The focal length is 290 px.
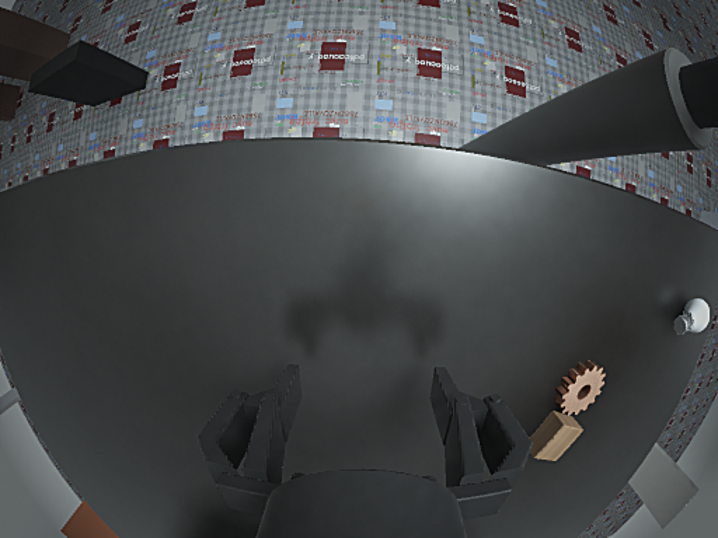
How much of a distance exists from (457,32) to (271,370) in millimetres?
1292

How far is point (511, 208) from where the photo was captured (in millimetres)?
138

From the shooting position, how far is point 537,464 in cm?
18.4

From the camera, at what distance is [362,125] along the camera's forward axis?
3.129ft

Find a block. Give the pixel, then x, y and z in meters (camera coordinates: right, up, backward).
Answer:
(554, 436), at (0.141, -0.120, -0.152)

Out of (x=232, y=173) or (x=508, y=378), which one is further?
(x=508, y=378)

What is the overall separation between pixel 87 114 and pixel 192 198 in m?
1.745

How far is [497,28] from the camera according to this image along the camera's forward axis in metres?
0.828

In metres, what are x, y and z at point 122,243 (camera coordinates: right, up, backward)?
(-0.154, 0.017, -0.146)

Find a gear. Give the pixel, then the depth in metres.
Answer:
(572,385), 0.152 metres

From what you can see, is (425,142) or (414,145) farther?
(425,142)

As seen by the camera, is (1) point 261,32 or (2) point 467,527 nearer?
(2) point 467,527

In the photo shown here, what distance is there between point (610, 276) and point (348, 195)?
0.179m

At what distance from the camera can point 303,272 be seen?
0.148 meters

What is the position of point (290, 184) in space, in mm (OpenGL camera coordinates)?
(-34, 42, -138)

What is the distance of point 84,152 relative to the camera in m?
0.959

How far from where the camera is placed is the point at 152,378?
0.555 feet

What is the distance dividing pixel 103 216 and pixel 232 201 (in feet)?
0.352

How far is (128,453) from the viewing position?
0.197 m

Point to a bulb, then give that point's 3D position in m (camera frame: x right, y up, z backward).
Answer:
(683, 318), at (0.273, -0.042, -0.132)
